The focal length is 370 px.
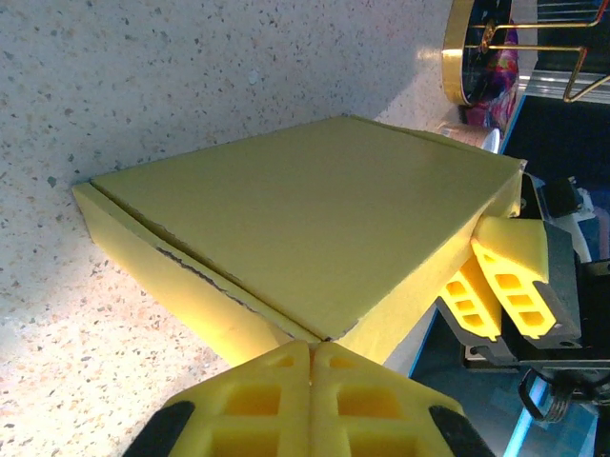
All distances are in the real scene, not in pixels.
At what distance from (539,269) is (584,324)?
0.184 ft

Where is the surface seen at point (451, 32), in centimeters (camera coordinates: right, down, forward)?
(15.0, -20.1, 37.8)

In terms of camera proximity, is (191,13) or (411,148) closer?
(191,13)

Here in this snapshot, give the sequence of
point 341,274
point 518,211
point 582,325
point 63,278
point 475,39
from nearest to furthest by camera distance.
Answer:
1. point 341,274
2. point 63,278
3. point 582,325
4. point 518,211
5. point 475,39

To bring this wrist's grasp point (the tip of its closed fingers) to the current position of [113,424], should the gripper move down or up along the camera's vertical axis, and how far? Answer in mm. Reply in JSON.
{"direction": "down", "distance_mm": 80}

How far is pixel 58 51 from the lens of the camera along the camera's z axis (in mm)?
137

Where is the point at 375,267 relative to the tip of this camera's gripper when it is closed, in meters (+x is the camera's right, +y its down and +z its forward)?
(0.021, -0.022, 0.025)

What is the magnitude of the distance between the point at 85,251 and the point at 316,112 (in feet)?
0.565

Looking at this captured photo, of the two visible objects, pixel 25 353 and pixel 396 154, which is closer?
pixel 25 353

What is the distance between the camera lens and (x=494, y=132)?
1.366ft

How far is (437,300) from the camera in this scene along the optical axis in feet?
0.686

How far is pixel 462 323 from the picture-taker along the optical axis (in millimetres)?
209

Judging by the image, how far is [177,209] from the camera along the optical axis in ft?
0.459

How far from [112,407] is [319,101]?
0.762 ft

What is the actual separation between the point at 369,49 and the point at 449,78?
163 millimetres

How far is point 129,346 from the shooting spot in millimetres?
204

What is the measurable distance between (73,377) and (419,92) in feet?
1.222

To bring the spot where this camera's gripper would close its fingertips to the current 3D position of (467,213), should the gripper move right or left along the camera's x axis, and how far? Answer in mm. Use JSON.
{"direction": "right", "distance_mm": 67}

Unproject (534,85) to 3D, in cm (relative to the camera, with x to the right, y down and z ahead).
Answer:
(48.5, -30.2, 77.7)

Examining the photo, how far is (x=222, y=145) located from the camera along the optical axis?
0.676 feet

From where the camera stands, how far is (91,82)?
0.489ft

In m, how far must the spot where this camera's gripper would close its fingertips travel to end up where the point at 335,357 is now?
0.014

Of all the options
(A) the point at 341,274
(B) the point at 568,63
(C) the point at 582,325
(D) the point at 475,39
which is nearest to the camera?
(A) the point at 341,274

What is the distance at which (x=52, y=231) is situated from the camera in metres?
0.156

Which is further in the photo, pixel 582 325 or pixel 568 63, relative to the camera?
pixel 568 63

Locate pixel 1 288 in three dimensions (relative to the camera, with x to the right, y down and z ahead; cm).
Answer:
(-12.2, 2.5, 14.8)

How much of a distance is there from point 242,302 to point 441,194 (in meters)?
0.110
